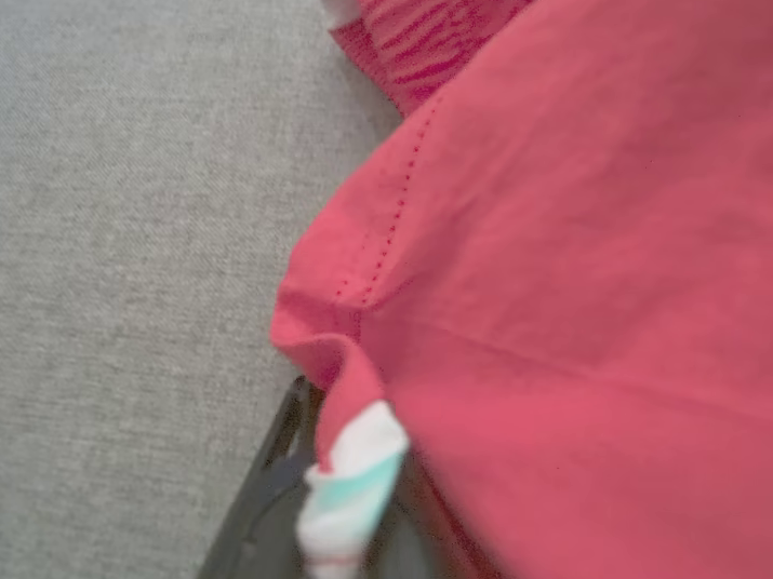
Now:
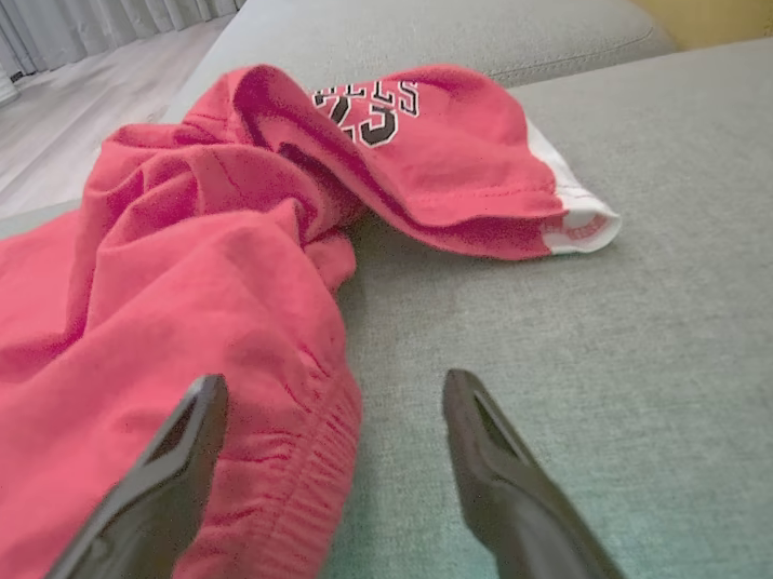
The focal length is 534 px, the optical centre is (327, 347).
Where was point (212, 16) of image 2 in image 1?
out of view
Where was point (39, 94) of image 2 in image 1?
out of view
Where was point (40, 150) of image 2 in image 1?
out of view
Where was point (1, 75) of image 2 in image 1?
out of view
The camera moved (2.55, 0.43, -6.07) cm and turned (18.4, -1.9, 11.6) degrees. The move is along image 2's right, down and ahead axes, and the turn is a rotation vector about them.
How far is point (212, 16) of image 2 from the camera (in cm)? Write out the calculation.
Same point in image 1: out of view, so can't triangulate
Estimated depth ≈ 315.9 cm
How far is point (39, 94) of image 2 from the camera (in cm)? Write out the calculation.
Same point in image 1: out of view, so can't triangulate
Estimated depth ≈ 278.2 cm
